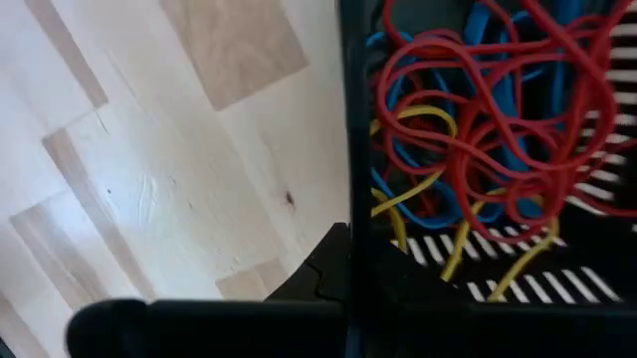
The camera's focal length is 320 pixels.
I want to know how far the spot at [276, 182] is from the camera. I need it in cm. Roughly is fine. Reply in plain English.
Roughly 15 cm.
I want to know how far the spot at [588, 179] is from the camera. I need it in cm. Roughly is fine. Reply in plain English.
Roughly 13 cm.
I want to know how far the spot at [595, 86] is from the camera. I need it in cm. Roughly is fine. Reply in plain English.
Roughly 12 cm.
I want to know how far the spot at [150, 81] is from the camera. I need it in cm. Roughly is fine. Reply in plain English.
Roughly 15 cm.
